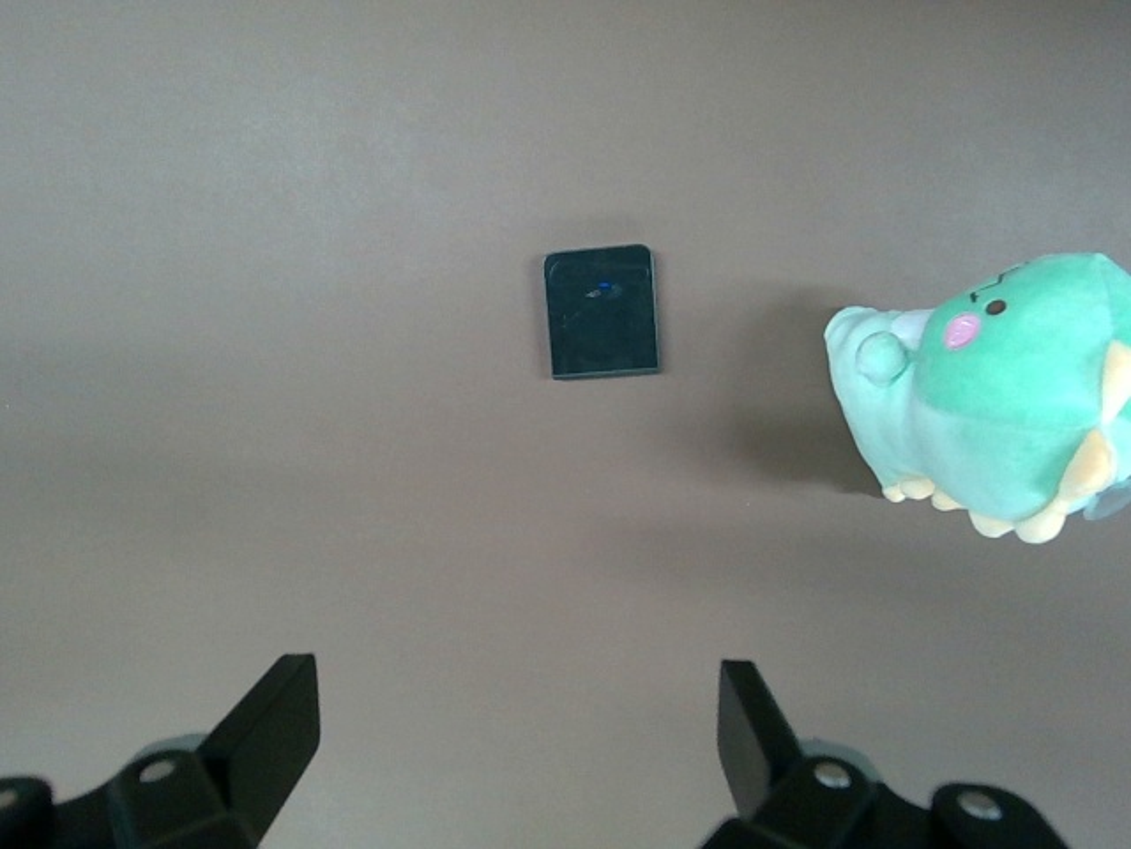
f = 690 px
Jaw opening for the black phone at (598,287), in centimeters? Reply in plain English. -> The width of the black phone at (598,287) is 7.1 cm.
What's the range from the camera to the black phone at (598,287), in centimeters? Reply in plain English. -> The black phone at (598,287) is at a depth of 45.7 cm.
